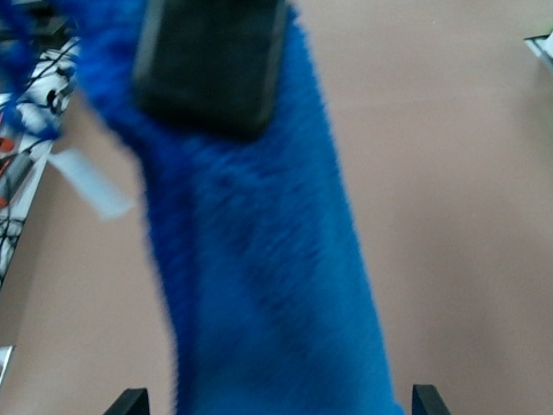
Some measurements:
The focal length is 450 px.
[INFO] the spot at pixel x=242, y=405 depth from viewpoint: 13.3 cm
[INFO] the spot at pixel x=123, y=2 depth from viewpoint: 10.5 cm
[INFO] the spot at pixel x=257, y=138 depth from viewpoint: 11.1 cm
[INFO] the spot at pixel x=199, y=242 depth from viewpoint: 11.6 cm
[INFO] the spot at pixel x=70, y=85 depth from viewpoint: 92.3 cm
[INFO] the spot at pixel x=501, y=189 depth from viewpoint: 64.9 cm
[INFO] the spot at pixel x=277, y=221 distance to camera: 11.6 cm
